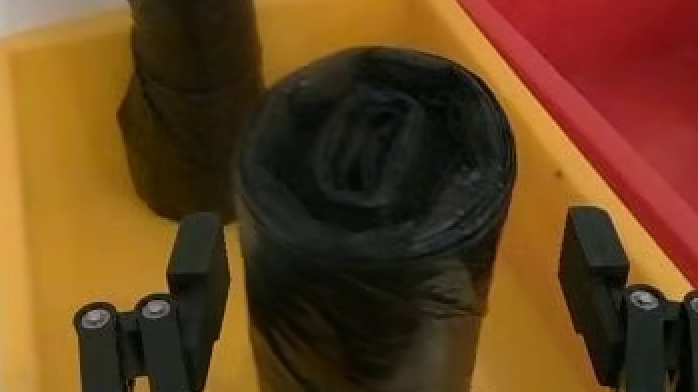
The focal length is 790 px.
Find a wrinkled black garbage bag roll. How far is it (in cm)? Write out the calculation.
Position in the image: (375, 173)
Opposite edges: (243, 241), (504, 213)
Size in pixels = √((504 − 243)² + (241 − 213)²) = 262 px
Physical size ≈ 3.9 cm
Distance = focal length × physical size / size in pixels = 790 × 3.9 / 262 = 11.8 cm
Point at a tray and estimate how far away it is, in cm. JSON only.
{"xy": [619, 31], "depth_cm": 39.1}
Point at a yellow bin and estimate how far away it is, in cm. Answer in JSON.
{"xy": [77, 241], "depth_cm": 30.8}
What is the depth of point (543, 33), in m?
0.370
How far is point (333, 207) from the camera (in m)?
0.112
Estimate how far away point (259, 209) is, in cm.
11.4
